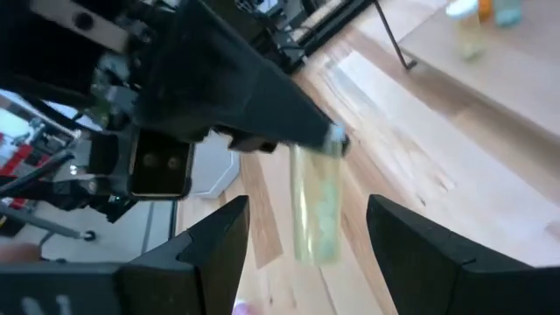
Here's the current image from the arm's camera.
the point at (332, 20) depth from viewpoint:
65 cm.
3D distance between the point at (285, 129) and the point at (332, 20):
62 cm.
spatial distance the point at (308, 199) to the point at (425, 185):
24 cm.
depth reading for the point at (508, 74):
27 cm.
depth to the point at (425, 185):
31 cm.
